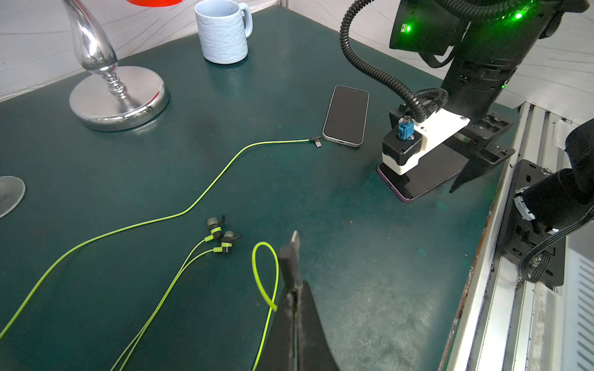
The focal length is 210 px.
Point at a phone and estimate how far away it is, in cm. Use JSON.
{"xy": [343, 130], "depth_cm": 37.1}
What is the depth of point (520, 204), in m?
0.294
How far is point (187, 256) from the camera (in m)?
0.246
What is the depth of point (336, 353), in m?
0.207
